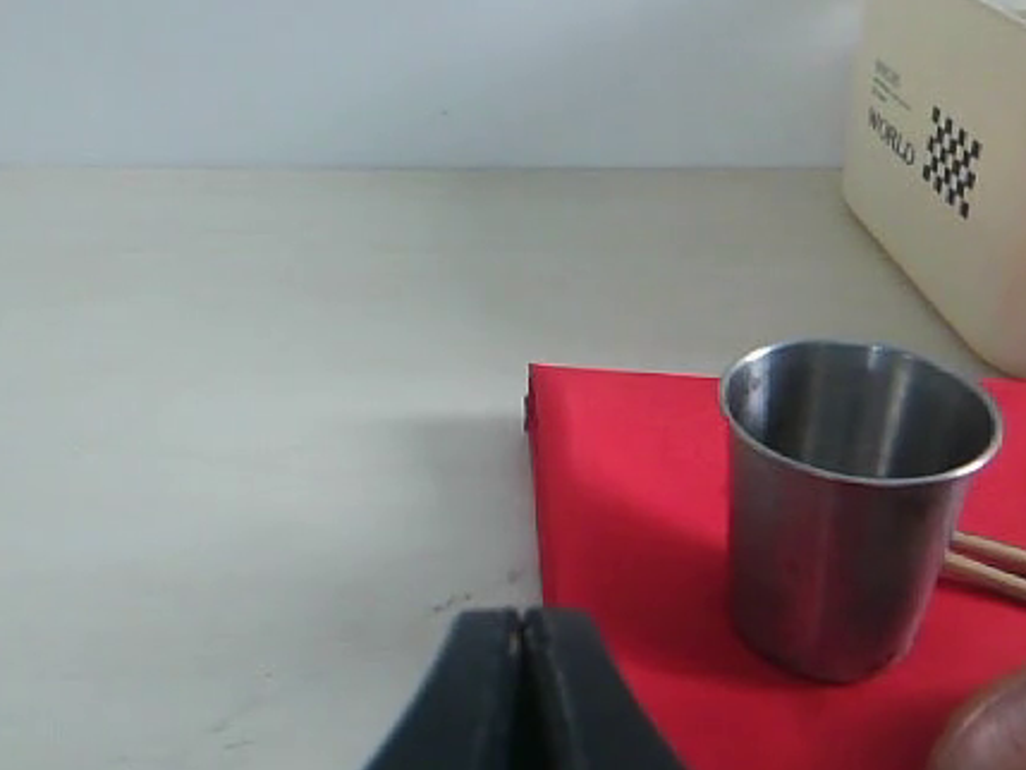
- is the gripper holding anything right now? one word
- No
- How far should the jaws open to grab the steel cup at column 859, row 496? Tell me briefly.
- Probably around 6.2 cm.
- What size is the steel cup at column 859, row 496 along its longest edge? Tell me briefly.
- Probably 9.7 cm.
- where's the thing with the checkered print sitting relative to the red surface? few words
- behind it, on the right
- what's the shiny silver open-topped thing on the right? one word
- Cup
